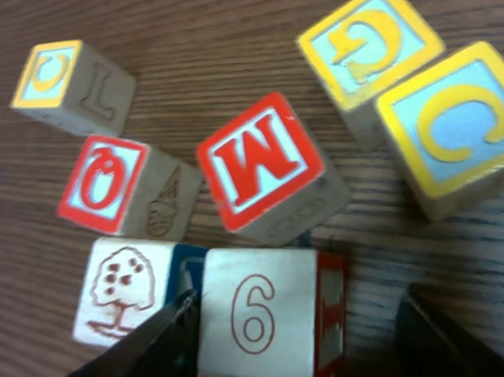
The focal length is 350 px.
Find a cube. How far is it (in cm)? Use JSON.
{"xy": [372, 41], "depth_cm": 9.4}
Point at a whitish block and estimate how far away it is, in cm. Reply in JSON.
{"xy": [75, 89], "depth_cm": 13.8}
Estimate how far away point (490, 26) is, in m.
0.115
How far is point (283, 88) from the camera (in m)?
0.137
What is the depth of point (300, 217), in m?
0.103
